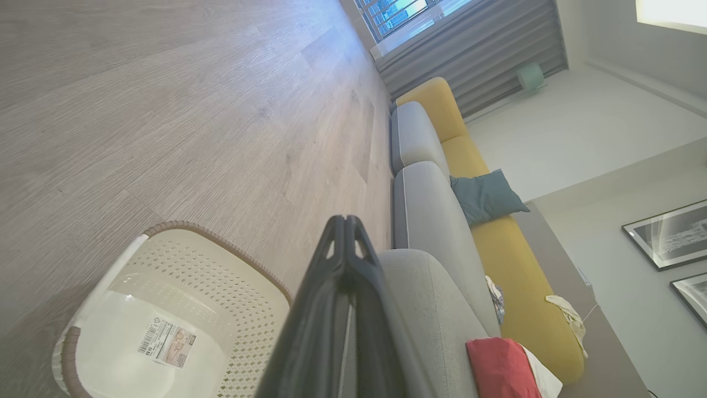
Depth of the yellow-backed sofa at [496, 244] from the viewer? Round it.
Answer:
177 centimeters
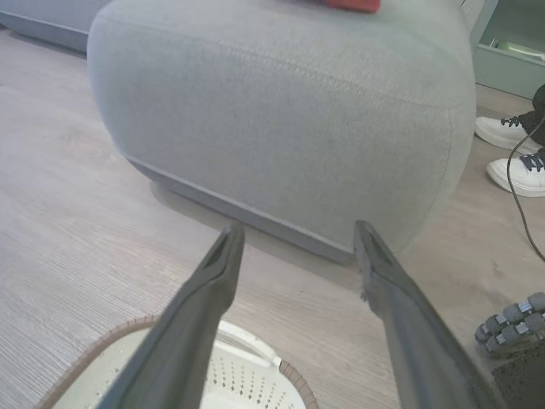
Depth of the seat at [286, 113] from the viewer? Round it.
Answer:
31 centimeters
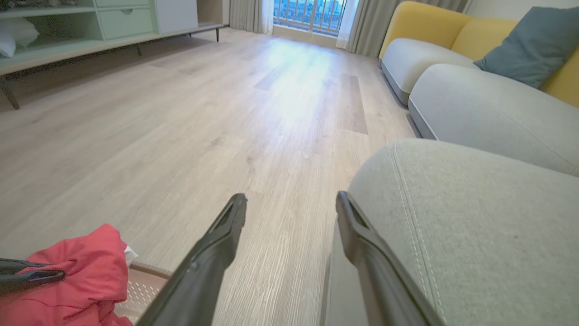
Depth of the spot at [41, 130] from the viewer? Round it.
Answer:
79 centimeters
